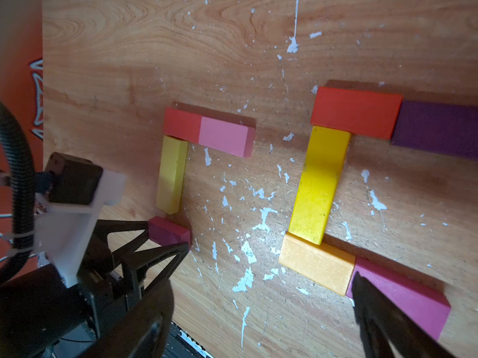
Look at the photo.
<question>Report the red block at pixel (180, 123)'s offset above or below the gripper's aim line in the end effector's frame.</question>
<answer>The up/down move of the end effector in its own frame that lines it up with the red block at pixel (180, 123) is 3.3 cm up.</answer>
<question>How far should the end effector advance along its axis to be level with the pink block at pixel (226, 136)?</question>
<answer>Close to 13.6 cm.</answer>
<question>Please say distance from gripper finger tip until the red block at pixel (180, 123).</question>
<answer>About 19.8 cm straight-line.</answer>
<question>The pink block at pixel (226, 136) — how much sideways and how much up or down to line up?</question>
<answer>Roughly 3.9 cm to the left and 2.9 cm up.</answer>
